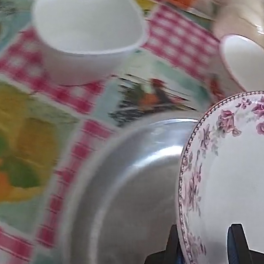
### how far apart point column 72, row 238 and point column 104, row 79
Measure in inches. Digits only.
7.1

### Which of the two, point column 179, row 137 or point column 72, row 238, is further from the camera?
point column 179, row 137

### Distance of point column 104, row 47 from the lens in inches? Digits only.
11.7

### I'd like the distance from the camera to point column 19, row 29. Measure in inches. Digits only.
10.9

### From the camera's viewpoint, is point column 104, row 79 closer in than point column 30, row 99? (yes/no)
No.

